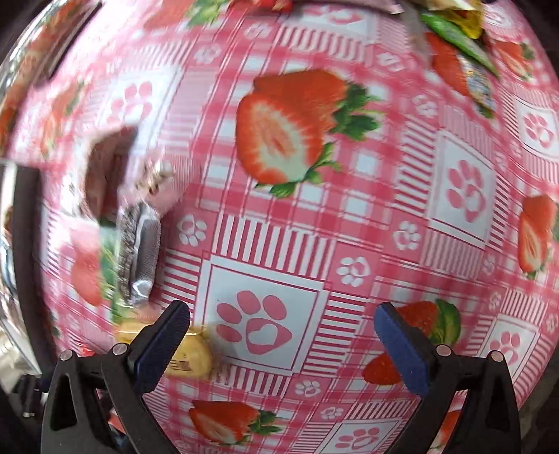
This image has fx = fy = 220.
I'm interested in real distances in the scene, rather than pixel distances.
what is distance between the spot at (301, 133) and the spot at (258, 64)
No need to be exact. Reply in plain English.
The Euclidean distance from the spot at (301, 133) to the spot at (258, 64) measures 2 inches.
How far away does the spot at (369, 205) sit from the point where this was shot? No need to be exact. Reply in plain English.
The distance between the camera and the spot at (369, 205) comes out to 5 inches.
Give me the range from the camera to the spot at (258, 64). No need to be exact. Reply in plain English.
The spot at (258, 64) has a depth from the camera of 5 inches.
distance camera the spot at (244, 318)
No need to be exact. Reply in plain English.
The distance between the camera and the spot at (244, 318) comes out to 5 inches.
Give me the depth of the spot at (301, 133). No need to be exact. Reply in plain English.
The spot at (301, 133) is at a depth of 5 inches.
How far apart are the spot at (310, 273) and the spot at (247, 326) in real space, point to point? No need to be exact. Reply in plain English.
The 3D distance between the spot at (310, 273) and the spot at (247, 326) comes to 2 inches.
Depth estimate for the spot at (247, 326), please. No need to be exact. Reply in plain English.
The picture puts the spot at (247, 326) at a depth of 5 inches.
